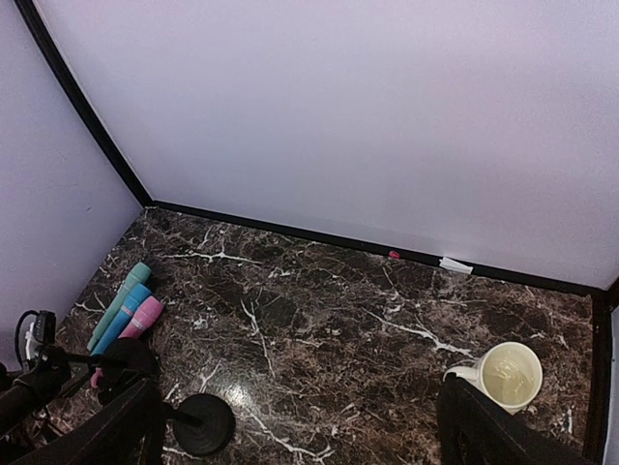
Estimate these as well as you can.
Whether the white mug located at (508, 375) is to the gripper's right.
yes
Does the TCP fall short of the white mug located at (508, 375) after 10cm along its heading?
yes
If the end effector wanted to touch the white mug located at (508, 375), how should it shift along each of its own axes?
right by 29.9cm, then down by 26.4cm, then forward by 19.9cm
